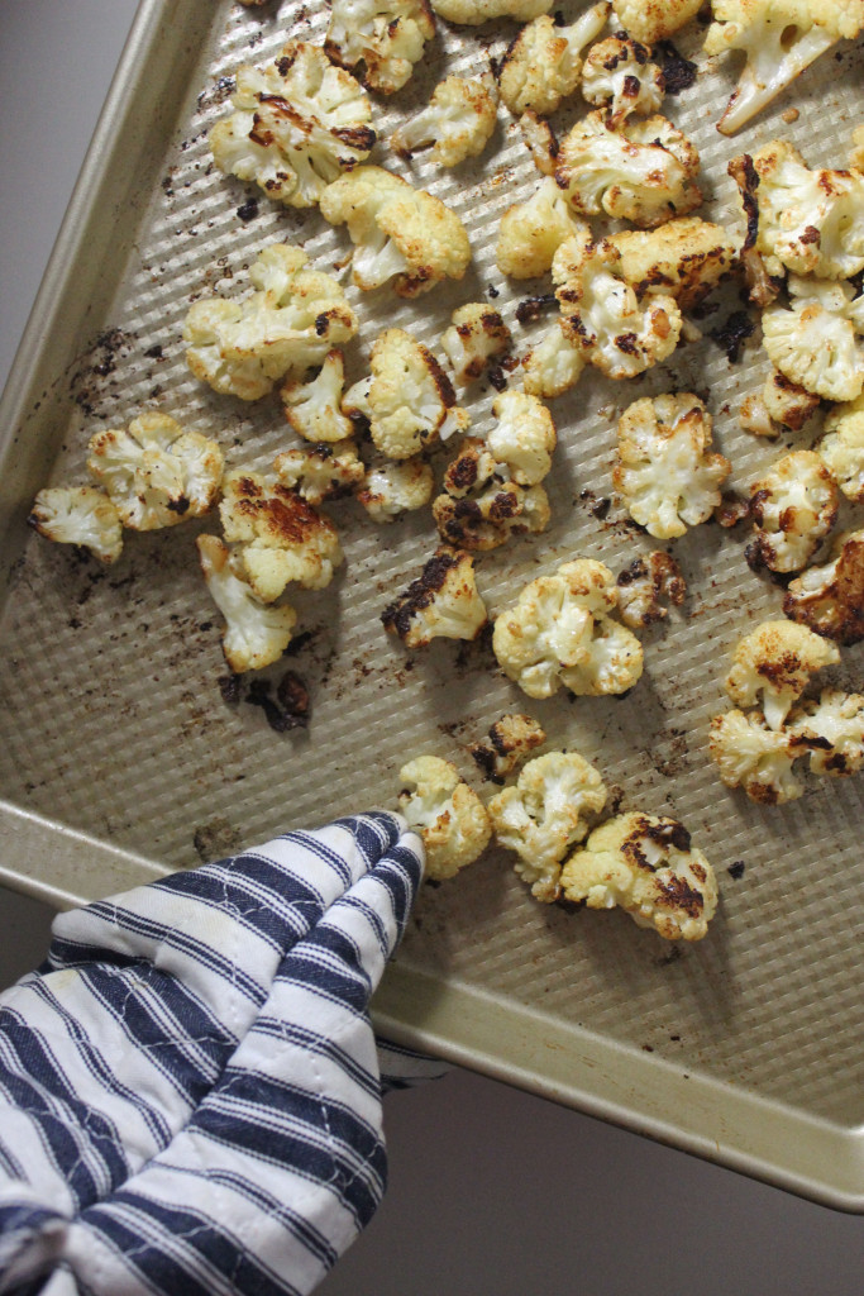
real length of the cauliflower floret at (x=268, y=327): 58 mm.
true width of the browned cauliflower floret at (x=294, y=125): 55 mm.
the cauliflower floret at (x=268, y=327) depth from viewpoint: 450 mm.
the browned cauliflower floret at (x=294, y=125) distance from viewpoint: 451 mm.
